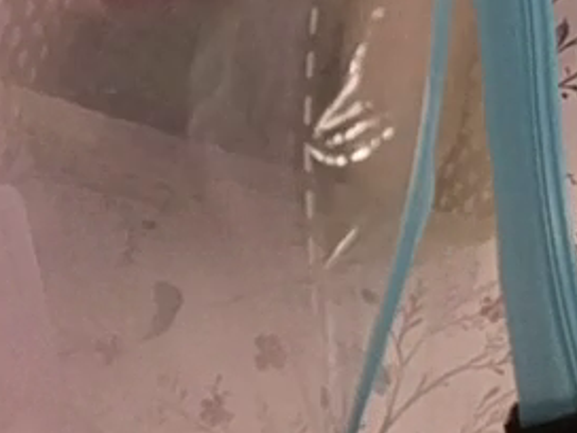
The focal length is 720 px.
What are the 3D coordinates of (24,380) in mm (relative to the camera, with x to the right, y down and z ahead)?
(-111, 71, 288)

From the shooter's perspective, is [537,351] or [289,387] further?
[289,387]

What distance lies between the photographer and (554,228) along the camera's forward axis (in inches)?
3.32

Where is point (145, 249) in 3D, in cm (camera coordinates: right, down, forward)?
(-6.4, 1.5, 32.0)

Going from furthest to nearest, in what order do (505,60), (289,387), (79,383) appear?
(289,387)
(79,383)
(505,60)

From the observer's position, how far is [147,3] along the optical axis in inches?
12.91

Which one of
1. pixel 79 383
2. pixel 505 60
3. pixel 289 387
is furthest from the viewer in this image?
pixel 289 387

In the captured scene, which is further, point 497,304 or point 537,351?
point 497,304

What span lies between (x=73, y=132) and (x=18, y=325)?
0.092 metres

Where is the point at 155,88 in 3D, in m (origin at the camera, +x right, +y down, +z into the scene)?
(-0.061, -0.058, 0.326)

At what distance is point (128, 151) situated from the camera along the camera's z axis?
32.6 cm

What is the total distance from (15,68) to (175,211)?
0.339 ft

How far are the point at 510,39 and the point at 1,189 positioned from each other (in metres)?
0.280

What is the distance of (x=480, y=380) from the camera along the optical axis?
314 mm

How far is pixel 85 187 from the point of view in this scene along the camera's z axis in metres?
0.321

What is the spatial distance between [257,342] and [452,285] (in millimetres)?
93

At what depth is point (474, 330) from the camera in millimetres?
322

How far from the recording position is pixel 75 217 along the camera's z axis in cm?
31.7

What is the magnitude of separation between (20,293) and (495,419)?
0.216m

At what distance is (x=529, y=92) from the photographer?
8.2 cm

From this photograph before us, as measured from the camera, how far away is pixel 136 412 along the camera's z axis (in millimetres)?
297

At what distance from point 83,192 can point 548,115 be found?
26.9 cm

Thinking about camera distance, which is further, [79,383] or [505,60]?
[79,383]
